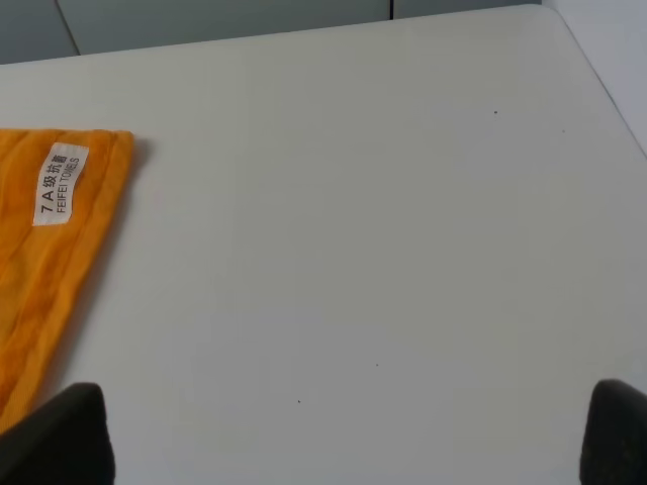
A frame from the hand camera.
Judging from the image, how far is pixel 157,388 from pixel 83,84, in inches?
13.7 in.

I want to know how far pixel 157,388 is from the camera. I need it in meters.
0.400 m.

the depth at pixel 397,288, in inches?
17.4 in.

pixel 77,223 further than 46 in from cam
Nope.

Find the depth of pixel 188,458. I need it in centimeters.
37.4 cm.

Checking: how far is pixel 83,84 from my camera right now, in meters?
0.607 m.

